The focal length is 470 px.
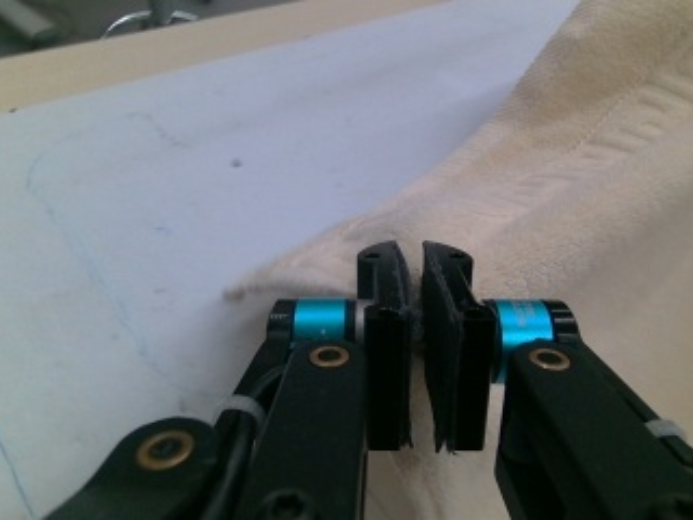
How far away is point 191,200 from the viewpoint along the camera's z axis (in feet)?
0.797

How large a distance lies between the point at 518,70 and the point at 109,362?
370 millimetres

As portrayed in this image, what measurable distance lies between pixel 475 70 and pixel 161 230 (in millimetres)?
278

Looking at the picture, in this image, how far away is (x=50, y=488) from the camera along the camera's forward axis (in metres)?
0.159

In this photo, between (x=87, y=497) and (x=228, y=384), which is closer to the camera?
(x=87, y=497)

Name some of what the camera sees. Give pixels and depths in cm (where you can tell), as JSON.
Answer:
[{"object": "towel", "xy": [607, 217]}, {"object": "mat", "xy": [122, 217], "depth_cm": 22.9}]

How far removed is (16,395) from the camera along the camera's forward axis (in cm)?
17.5

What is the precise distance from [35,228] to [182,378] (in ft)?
0.335

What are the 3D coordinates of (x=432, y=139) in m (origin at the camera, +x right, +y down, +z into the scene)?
(0.057, -0.079, 0.308)

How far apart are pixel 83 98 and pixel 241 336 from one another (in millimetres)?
179

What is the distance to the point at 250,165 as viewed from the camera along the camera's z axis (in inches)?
10.42

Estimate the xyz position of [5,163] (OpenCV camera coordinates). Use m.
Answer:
(-0.168, -0.048, 0.237)

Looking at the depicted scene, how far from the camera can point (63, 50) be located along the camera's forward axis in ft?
0.992

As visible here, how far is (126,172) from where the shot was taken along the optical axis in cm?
24.7

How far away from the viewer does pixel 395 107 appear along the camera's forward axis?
1.056ft

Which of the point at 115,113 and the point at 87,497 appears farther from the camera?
the point at 115,113

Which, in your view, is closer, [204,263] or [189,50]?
[204,263]

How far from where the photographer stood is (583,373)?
67 millimetres
